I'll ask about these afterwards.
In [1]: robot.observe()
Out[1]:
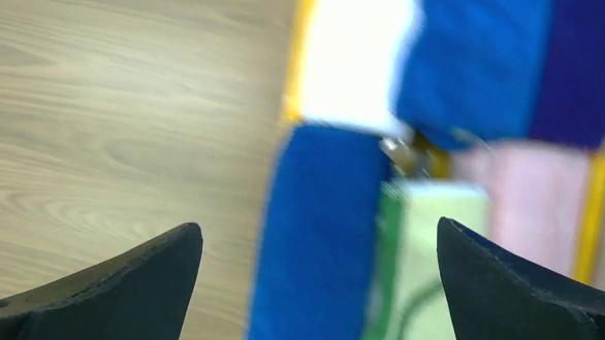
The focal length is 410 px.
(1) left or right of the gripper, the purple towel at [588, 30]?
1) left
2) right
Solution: 2
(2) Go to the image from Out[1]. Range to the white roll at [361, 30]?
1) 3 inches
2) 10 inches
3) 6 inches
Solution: 2
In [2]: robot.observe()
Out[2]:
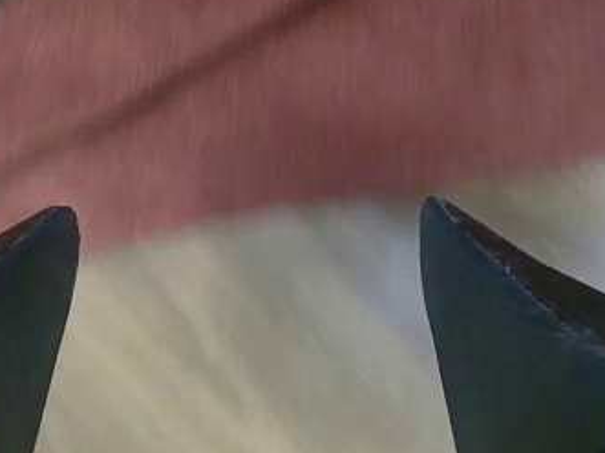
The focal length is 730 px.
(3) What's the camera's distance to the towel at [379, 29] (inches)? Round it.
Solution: 6 inches.
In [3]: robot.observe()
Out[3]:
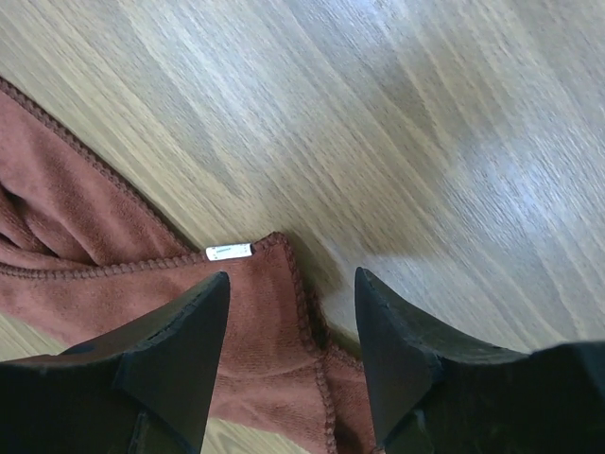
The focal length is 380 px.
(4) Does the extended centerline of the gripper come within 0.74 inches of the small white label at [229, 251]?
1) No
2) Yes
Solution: 1
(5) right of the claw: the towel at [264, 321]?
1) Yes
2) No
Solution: 2
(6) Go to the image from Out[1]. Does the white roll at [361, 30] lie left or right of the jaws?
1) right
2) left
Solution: 1
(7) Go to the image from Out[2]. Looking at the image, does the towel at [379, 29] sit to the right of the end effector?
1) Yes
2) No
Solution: 1
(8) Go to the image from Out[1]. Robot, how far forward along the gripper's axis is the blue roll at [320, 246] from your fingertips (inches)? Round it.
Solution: 2 inches.
